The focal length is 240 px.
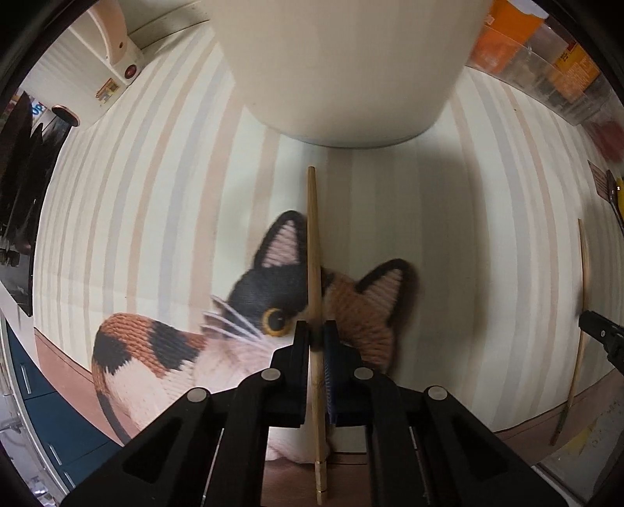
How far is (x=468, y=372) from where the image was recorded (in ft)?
0.392

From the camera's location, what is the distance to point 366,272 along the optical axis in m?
0.131

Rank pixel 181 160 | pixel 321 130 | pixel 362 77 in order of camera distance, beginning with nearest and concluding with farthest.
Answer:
pixel 362 77
pixel 321 130
pixel 181 160

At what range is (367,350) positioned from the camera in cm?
12.7

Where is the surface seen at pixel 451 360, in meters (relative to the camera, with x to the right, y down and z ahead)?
(0.085, 0.059, 0.122)

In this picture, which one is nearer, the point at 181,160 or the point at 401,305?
the point at 401,305

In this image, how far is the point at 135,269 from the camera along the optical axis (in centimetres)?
14.4

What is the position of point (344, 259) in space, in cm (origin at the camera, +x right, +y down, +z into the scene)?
(1.7, -0.3, 13.3)

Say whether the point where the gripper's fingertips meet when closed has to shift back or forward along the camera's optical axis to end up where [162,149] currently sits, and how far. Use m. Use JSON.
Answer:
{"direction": "forward", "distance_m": 0.023}

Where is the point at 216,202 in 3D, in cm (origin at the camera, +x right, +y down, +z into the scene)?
(-6.4, -4.1, 14.3)

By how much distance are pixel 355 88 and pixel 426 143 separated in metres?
0.080

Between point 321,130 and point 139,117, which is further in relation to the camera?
point 139,117

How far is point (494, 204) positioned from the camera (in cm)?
12.8

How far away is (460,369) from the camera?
0.395 feet

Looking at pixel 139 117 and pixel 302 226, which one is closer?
pixel 302 226

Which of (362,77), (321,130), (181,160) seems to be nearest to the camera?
(362,77)

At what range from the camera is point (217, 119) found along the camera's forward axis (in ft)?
0.495

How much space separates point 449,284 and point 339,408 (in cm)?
10.3

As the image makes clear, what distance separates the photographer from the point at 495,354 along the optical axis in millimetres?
119

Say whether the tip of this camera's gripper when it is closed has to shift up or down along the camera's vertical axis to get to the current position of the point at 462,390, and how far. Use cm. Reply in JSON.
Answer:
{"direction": "down", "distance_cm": 4.8}

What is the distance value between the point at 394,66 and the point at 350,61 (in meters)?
0.019

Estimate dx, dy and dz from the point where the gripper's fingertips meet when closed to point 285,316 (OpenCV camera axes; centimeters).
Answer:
(-1.6, -0.6, 0.2)

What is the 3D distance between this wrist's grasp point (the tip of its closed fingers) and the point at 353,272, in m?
0.038

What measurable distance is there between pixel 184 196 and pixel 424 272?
0.166 m

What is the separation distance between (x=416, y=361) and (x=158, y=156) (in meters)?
0.242

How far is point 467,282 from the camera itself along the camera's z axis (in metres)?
0.126

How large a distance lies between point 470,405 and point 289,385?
5.35 inches
